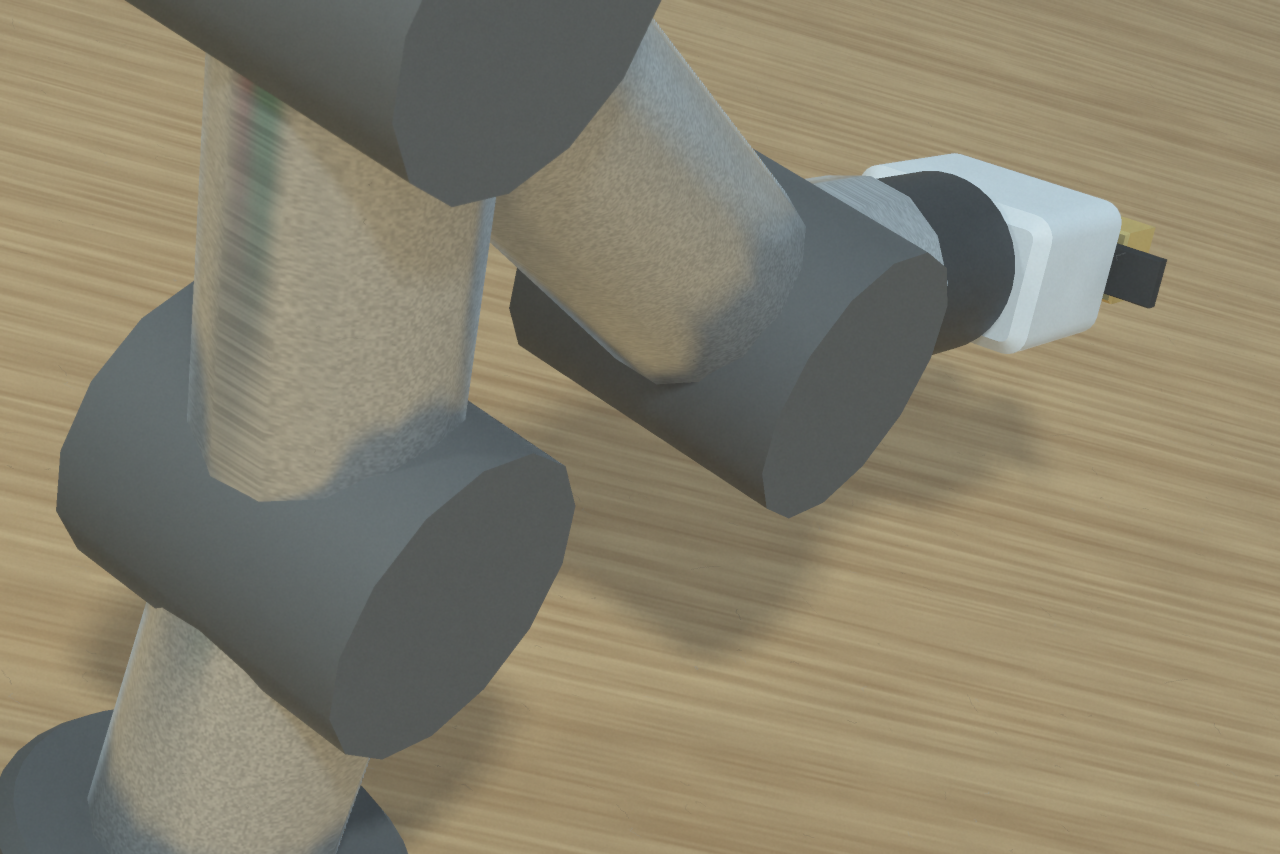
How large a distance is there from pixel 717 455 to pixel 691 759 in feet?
0.496

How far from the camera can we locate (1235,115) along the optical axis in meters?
1.602

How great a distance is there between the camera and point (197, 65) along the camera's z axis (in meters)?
1.153

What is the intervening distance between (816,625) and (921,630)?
0.043 metres

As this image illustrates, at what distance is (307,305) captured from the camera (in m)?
0.543

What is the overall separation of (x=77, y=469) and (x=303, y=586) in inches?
2.56

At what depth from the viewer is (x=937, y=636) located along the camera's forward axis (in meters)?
0.937

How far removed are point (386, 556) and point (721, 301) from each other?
0.411 ft

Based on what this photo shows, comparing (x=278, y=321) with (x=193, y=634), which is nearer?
(x=278, y=321)

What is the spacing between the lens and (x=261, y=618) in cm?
58.2

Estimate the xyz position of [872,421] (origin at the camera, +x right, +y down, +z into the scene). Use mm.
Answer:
(62, -1, 731)

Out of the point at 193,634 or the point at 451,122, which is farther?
the point at 193,634

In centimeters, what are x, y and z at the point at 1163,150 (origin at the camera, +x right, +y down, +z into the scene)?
(28.4, -15.0, 149.7)

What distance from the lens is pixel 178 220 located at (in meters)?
1.020

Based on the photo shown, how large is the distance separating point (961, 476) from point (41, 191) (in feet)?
1.178

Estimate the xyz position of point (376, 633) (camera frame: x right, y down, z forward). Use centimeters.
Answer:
(-5.5, 4.3, 57.8)

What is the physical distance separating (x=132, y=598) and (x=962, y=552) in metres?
0.331

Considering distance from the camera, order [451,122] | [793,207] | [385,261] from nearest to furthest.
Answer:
[451,122], [385,261], [793,207]

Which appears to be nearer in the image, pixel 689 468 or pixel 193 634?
pixel 193 634

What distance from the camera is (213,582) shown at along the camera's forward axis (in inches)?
23.14

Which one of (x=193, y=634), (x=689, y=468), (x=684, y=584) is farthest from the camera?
(x=689, y=468)

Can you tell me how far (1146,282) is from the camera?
2.842ft

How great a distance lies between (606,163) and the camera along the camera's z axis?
576mm
